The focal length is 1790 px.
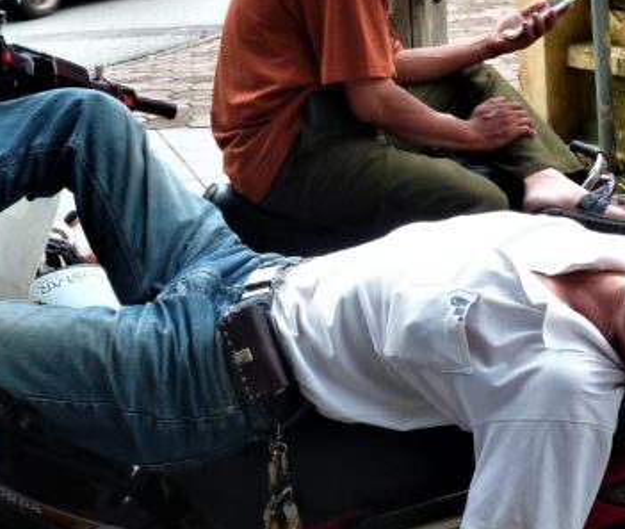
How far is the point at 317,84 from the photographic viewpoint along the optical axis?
4363mm

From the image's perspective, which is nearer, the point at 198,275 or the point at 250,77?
the point at 198,275

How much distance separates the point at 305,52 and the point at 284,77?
8 centimetres

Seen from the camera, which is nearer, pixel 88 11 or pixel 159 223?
pixel 159 223

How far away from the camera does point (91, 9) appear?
1605 cm

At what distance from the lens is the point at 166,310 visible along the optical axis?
294 centimetres

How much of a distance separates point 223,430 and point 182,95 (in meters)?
8.08

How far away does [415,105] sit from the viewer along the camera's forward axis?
4.25 m

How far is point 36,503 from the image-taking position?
3.00 metres

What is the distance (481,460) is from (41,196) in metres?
1.04

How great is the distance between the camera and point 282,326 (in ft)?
9.45

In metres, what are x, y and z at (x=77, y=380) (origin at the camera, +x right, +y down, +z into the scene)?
(-0.38, 0.18, 2.85)

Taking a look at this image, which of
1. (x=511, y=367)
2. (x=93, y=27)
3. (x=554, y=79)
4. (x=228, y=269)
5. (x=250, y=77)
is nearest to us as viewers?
(x=511, y=367)

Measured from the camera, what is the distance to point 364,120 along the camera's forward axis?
14.0 feet

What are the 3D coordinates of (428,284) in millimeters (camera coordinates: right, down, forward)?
(175, 30, 2729)

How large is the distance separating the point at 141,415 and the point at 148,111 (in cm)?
108

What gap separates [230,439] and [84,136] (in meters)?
0.64

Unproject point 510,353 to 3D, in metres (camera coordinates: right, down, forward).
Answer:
(0.29, 0.13, 2.61)

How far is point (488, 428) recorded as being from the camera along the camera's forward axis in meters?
2.58

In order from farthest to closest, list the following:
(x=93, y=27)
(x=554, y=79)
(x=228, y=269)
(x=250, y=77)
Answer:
(x=93, y=27) > (x=554, y=79) > (x=250, y=77) > (x=228, y=269)

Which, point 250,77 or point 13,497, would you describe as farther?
point 250,77

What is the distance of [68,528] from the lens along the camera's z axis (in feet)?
9.86

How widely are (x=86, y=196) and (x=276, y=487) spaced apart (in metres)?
0.67
